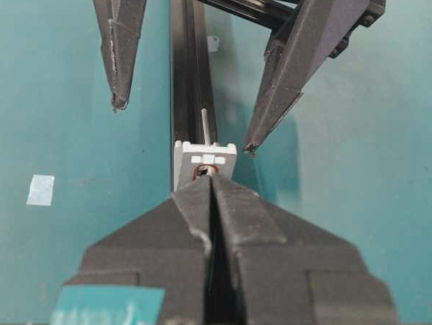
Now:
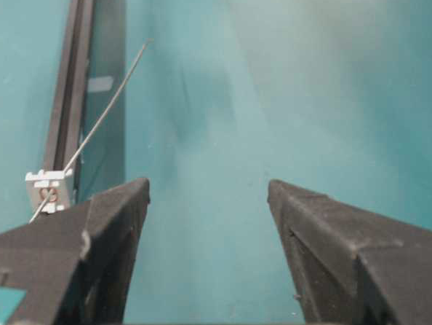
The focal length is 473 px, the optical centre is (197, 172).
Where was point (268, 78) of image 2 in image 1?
[402, 52]
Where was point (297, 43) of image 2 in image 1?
[425, 14]
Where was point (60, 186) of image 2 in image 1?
[225, 165]
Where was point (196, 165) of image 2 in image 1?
[339, 150]
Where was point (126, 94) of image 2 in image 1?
[237, 56]
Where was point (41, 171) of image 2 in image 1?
[180, 142]
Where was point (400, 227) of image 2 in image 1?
on the gripper
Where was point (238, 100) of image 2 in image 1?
[372, 74]
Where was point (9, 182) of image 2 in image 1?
[108, 155]
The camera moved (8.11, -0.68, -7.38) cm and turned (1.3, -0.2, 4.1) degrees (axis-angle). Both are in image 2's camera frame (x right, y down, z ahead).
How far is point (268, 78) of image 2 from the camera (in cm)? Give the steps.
In image 1: (402, 52)
Lens distortion: small
Without the rotation = (402, 52) rotated by (-1.3, 0.2, -4.1) degrees = (394, 49)
Shift in x = 394 - 268 = 126 px
Pixels from centre = 394 - 197 = 197 px
Depth = (focal length · move right - pixels from centre · move ahead) / shift = (473 · 8.11 - 197 · (-7.38)) / 126 = (3836.03 - (-1453.86)) / 126 = 5289.89 / 126 = 42.0 cm
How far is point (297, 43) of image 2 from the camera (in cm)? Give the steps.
In image 1: (425, 14)
Lens distortion: small
Without the rotation = (425, 14) rotated by (-1.3, 0.2, -4.1) degrees = (414, 10)
Shift in x = 414 - 297 = 117 px
Pixels from centre = 414 - 197 = 217 px
Depth = (focal length · move right - pixels from centre · move ahead) / shift = (473 · 8.11 - 217 · (-7.38)) / 117 = (3836.03 - (-1601.46)) / 117 = 5437.49 / 117 = 46.5 cm
